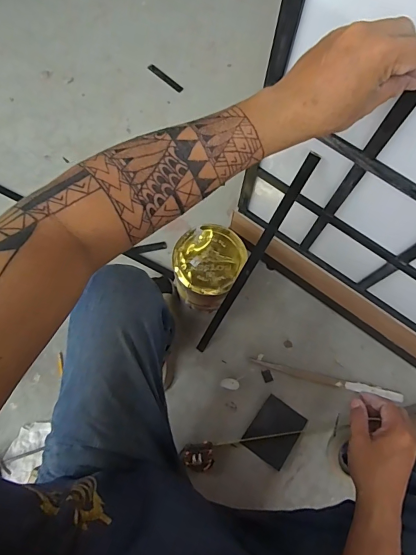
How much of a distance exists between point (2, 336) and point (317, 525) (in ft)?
1.648

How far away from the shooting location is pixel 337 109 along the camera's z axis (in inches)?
13.43

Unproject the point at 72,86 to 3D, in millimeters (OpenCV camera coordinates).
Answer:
(-429, -602, 1205)

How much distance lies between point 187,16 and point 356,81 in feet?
3.920

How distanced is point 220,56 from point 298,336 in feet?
3.072

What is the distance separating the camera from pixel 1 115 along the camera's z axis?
117.5 centimetres

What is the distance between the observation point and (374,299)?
798mm

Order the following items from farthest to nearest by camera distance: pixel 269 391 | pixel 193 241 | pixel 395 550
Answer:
pixel 269 391 > pixel 193 241 > pixel 395 550

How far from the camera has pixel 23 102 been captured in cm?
119.6

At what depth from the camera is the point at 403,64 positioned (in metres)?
0.321

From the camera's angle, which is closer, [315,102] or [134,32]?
[315,102]

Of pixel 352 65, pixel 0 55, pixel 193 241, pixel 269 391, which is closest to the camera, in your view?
pixel 352 65

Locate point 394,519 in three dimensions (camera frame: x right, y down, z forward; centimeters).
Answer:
(22.0, 28.5, 45.0)

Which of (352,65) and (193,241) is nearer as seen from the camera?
(352,65)

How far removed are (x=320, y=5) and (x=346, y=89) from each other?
141 mm

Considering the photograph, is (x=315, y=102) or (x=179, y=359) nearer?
(x=315, y=102)

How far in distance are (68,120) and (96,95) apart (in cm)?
12.1

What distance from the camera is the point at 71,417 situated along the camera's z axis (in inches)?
19.27

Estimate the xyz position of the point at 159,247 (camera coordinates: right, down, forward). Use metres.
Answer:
(-0.134, -0.083, 1.059)

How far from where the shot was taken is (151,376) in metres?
0.515

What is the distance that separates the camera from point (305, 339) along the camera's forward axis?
98.8 cm

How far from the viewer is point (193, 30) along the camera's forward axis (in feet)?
4.127

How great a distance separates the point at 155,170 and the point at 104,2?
4.431ft
